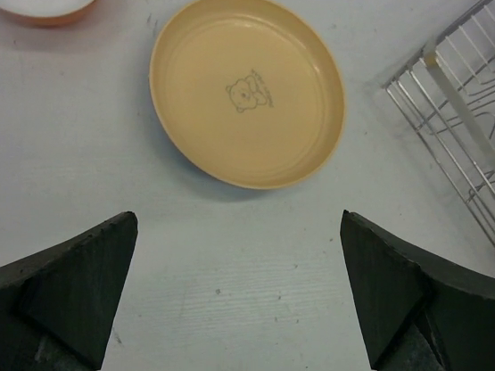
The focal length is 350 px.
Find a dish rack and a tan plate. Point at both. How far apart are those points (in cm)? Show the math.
Dish rack: at (479, 140), depth: about 32.5 cm
Tan plate: at (247, 89), depth: about 35.0 cm
Offset in the image plane: about 22.6 cm
Depth offset = 35.0 - 32.5 = 2.5 cm
Total distance = sqrt(offset in the image plane^2 + depth offset^2) = sqrt(22.6^2 + 2.5^2) = 22.7 cm
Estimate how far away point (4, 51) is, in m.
0.308
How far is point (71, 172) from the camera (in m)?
0.313
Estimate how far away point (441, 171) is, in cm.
44.0
